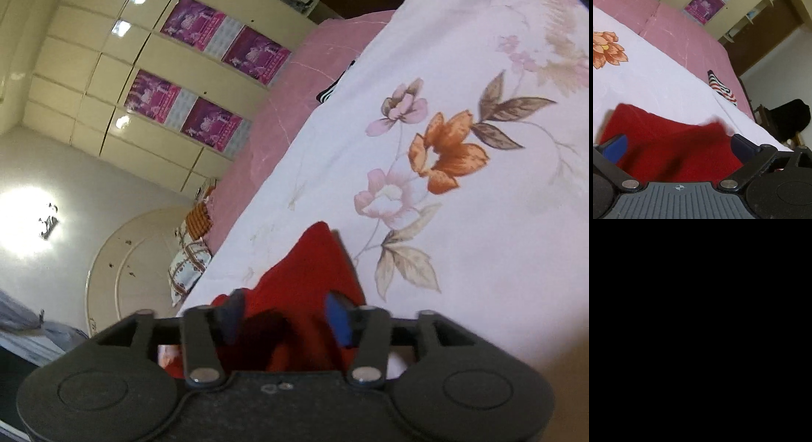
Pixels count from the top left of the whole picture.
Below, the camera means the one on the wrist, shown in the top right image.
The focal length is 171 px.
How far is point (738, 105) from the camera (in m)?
1.107
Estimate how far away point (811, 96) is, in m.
2.081
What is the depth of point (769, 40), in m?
2.947
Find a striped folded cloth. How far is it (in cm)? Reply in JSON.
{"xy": [721, 87], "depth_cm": 106.9}
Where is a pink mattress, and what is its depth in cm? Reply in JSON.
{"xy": [680, 34], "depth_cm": 116.9}
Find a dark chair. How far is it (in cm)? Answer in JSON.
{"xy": [790, 117], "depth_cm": 213.2}
